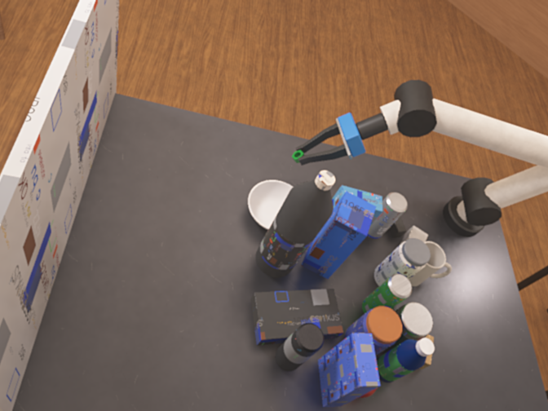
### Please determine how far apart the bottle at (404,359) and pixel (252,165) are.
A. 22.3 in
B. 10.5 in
A

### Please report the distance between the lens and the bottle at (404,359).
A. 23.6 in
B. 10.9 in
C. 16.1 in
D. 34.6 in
D

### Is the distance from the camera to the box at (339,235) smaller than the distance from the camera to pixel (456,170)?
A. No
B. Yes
B

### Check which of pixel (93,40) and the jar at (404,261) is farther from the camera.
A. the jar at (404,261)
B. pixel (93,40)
A

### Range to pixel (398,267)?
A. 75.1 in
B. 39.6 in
B

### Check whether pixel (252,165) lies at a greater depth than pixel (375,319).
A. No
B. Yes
B

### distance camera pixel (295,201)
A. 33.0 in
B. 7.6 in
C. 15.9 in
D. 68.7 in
A

